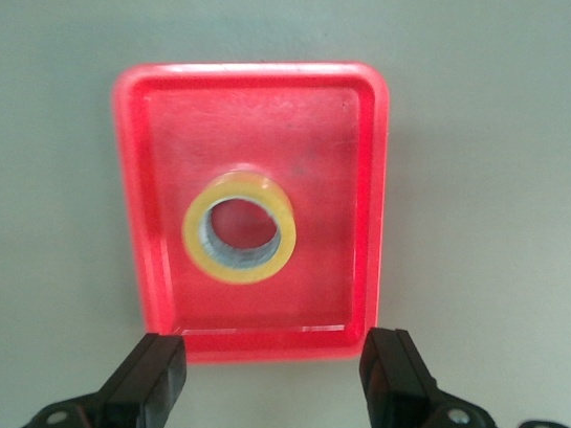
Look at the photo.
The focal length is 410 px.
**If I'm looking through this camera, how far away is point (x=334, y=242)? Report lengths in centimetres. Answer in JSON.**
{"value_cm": 46.6}

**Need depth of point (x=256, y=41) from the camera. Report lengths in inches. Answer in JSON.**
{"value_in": 15.8}

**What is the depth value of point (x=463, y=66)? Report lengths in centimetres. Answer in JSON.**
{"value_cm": 40.7}

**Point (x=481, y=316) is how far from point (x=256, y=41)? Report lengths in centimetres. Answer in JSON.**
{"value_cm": 42.0}

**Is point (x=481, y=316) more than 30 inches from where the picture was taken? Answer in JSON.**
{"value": false}

